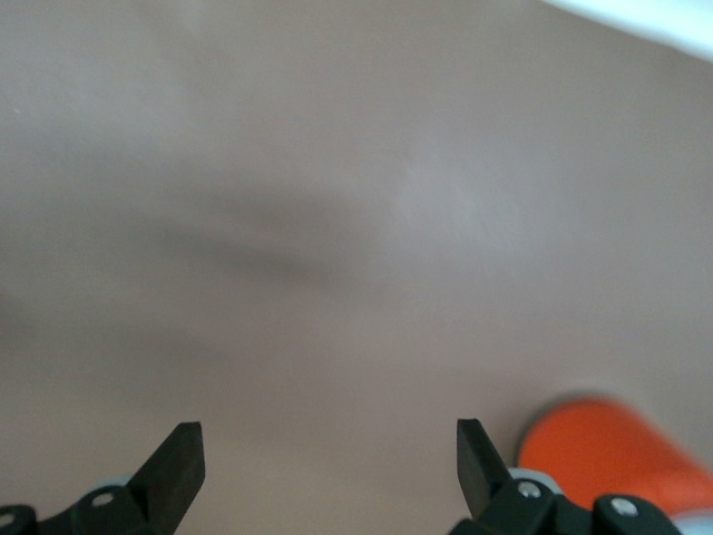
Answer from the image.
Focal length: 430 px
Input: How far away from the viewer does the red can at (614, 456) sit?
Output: 0.429 meters
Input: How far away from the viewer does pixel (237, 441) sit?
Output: 0.560 meters
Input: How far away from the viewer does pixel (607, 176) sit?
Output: 0.497 meters
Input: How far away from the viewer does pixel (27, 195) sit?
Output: 0.512 meters
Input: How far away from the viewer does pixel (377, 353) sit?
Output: 0.538 meters
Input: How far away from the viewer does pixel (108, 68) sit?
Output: 0.487 meters
